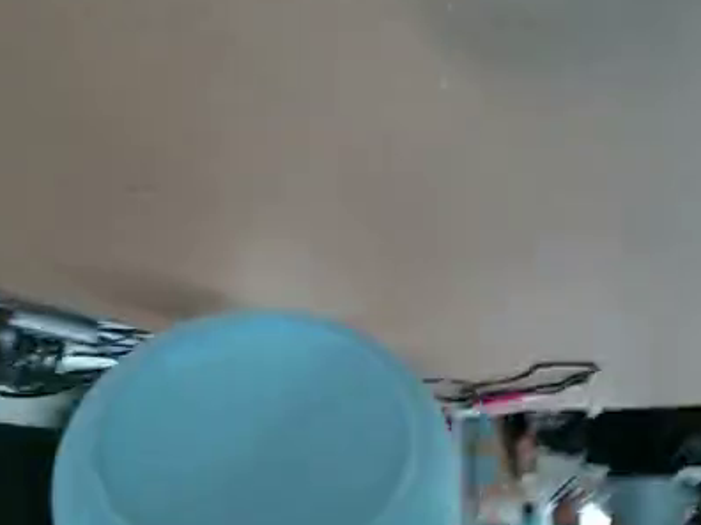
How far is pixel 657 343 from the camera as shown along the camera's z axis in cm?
69.5

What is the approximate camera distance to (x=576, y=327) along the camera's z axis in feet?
2.118

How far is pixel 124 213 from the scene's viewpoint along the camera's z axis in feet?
1.374

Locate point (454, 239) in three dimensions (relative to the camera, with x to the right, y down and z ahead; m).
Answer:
(0.065, -0.014, 0.443)

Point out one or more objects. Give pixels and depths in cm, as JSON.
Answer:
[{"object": "small pale-blue plastic cup", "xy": [259, 494], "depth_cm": 8.9}]

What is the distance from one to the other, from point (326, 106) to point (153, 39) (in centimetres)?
7.7

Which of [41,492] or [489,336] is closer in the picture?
[489,336]

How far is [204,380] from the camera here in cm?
10.0

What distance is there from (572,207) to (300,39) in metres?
0.200

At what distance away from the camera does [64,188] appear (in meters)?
0.387

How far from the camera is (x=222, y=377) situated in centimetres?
10.1

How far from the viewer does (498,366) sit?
84.2 centimetres

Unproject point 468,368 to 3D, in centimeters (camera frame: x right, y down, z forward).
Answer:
(14.7, 13.4, 86.4)

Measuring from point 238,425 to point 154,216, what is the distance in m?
0.348

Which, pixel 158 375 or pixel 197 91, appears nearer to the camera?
pixel 158 375

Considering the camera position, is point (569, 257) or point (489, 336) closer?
point (569, 257)

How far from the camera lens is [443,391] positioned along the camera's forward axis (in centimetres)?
104.4

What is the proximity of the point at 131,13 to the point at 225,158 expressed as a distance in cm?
10.9
